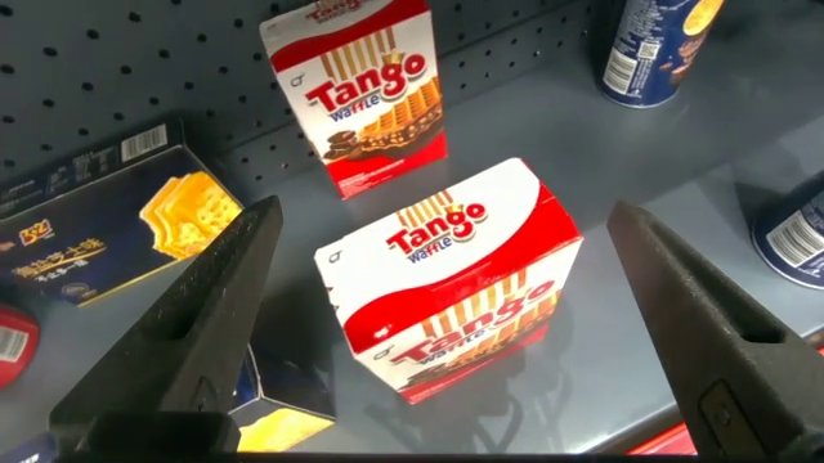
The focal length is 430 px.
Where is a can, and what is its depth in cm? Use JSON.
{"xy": [664, 25], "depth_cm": 29.3}
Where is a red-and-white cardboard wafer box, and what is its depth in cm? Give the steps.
Position in the image: (444, 277)
Edges: (346, 336), (573, 223)
Size in the image = √((573 - 346)² + (336 - 223)²) = 254 px
Real size ≈ 9.6 cm
Depth = focal length × real size / size in the image = 430 × 9.6 / 254 = 16.3 cm
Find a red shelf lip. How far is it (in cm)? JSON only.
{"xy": [671, 443], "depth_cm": 24.4}
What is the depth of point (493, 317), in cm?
18.7
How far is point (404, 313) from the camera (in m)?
0.156
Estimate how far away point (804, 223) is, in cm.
24.9
